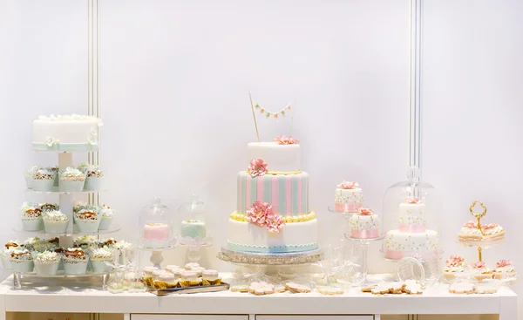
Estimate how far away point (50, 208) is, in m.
3.984
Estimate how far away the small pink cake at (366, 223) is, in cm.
398.4
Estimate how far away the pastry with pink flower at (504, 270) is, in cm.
402.3
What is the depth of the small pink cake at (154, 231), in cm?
408.2
